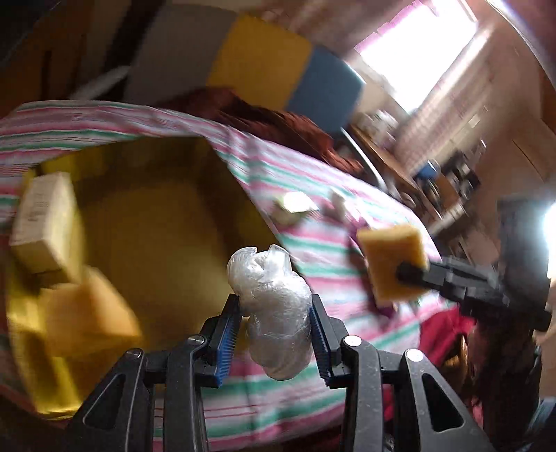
Of the point at <360, 156> and the point at <416, 115>, which sits deeper in the scene?
The point at <416, 115>.
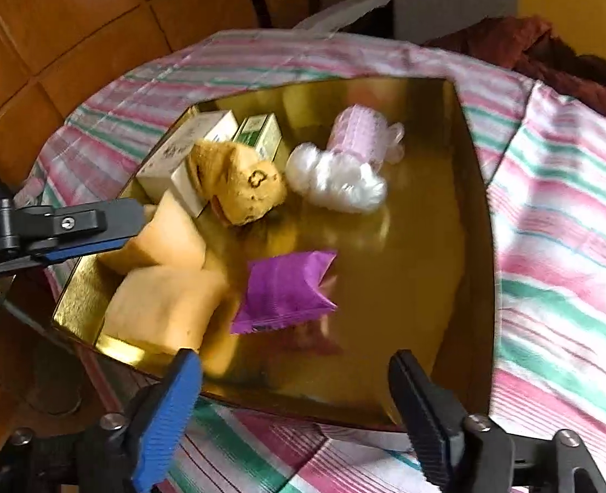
Of the point at <16, 171> and the point at <394, 338>, which sits deeper in the scene?
The point at <16, 171>.
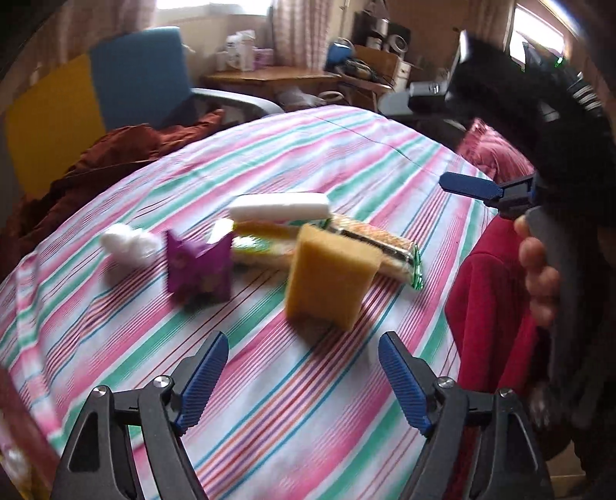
Of the point at <252, 365> and the point at <268, 120>, which sits deeper in the scene?
The point at <268, 120>.
